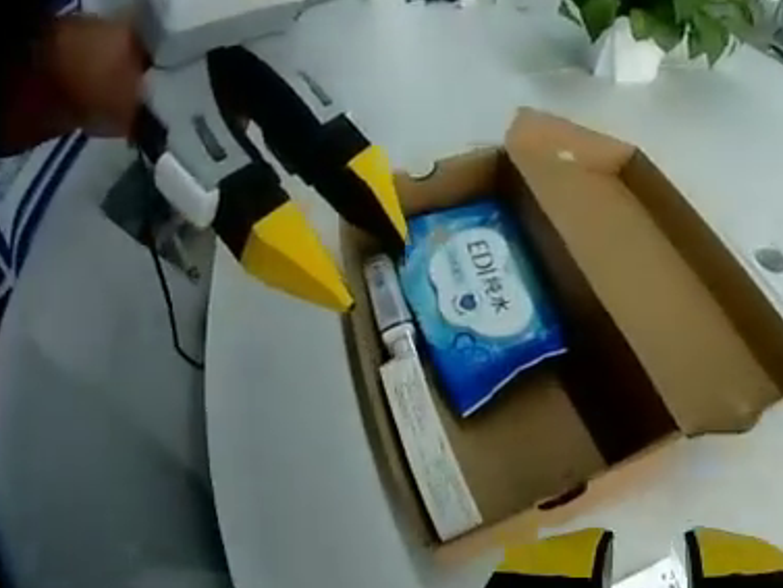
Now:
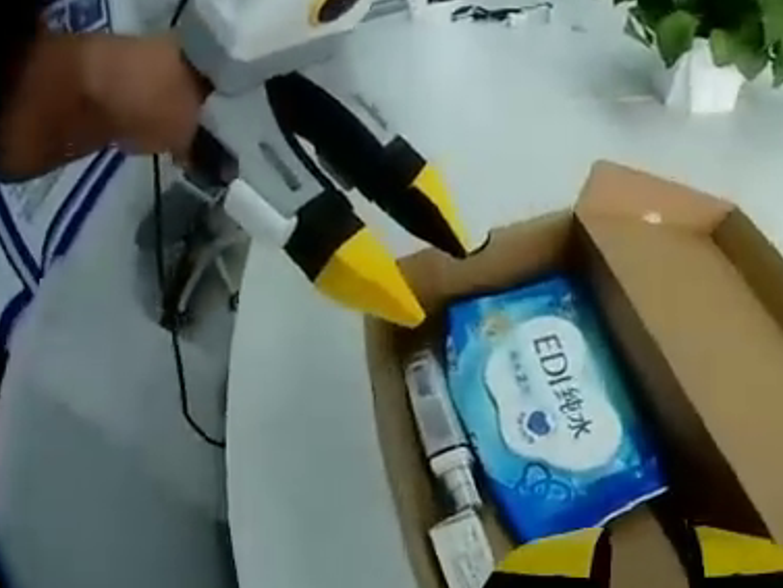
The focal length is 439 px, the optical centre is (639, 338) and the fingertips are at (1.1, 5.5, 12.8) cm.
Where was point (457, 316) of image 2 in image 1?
[410, 228]
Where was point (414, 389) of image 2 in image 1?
[372, 282]
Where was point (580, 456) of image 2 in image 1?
[499, 326]
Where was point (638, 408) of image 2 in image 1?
[547, 292]
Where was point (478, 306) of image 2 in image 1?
[425, 221]
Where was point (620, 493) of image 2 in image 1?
[529, 352]
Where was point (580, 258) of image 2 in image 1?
[508, 184]
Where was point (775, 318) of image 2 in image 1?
[669, 237]
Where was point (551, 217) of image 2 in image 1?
[484, 151]
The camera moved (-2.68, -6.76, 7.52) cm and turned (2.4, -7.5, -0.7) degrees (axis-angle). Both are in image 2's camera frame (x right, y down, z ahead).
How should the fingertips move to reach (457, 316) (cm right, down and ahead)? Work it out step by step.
In image 1: (410, 228)
Lens distortion: too large to triangulate
Estimated depth ≈ 29.0 cm
Right of the camera ≈ -12.8 cm
Down from the camera ≈ -1.5 cm
Offset = (right, down, depth) − fingertips = (-12.8, -1.5, 29.0) − (1.1, 5.5, 12.8) = (-13.9, -7.0, 16.2) cm
Between the fingers? no
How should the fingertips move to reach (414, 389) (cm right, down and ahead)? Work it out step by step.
In image 1: (372, 282)
Lens distortion: too large to triangulate
Estimated depth ≈ 26.4 cm
Right of the camera ≈ -15.0 cm
Down from the camera ≈ 3.4 cm
Offset = (right, down, depth) − fingertips = (-15.0, 3.4, 26.4) − (1.1, 5.5, 12.8) = (-16.1, -2.1, 13.6) cm
Between the fingers? no
